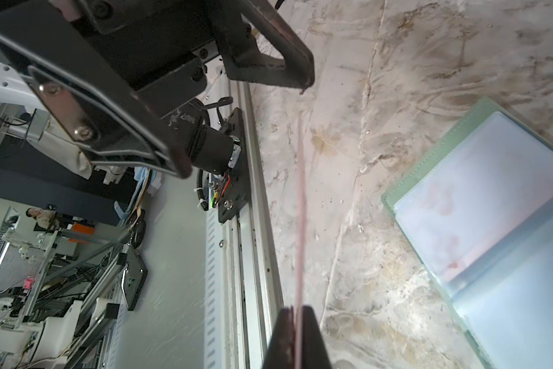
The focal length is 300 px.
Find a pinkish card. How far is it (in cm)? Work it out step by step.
Location: (488, 200)
Endpoints: (447, 155), (509, 231)
Apparent span = √((509 - 447)² + (231 - 155)²) = 98 px
Actual span ≈ 5.9 cm
Depth = focal length × actual span / apparent span = 300 × 5.9 / 98 = 18.1 cm
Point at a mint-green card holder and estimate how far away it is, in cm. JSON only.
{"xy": [549, 256], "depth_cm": 15.4}
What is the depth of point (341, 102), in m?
0.343
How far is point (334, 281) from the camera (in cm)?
26.3
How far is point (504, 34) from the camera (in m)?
0.226
